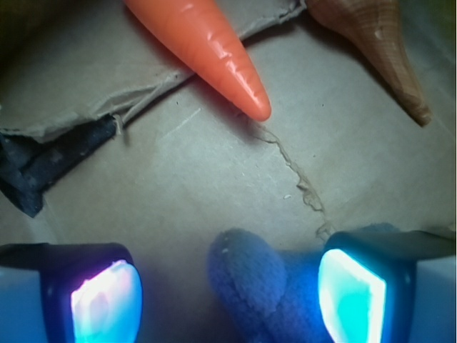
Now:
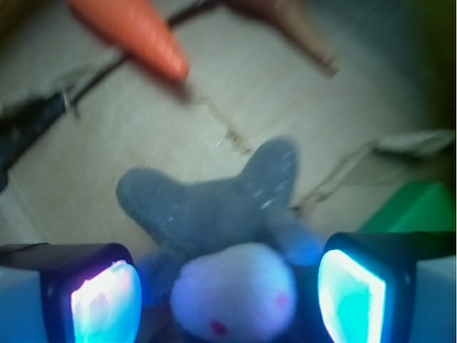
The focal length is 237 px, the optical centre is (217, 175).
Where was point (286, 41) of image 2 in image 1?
[373, 80]
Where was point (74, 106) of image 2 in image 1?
[125, 130]
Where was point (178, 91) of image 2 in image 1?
[245, 126]
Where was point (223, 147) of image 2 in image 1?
[292, 201]
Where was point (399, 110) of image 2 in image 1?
out of view
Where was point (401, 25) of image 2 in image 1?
out of view
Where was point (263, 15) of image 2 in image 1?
[351, 46]
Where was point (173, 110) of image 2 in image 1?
[237, 149]
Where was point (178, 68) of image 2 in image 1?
[260, 109]
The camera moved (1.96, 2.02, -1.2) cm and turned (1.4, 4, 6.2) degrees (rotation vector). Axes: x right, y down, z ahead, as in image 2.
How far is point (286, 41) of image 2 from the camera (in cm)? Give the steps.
Match in image 1: (373, 80)
Lens distortion: too large to triangulate
Estimated depth ~ 10.7 cm
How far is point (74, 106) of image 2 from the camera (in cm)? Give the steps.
Match in image 1: (125, 130)
Lens distortion: too large to triangulate
Estimated depth ~ 10.5 cm
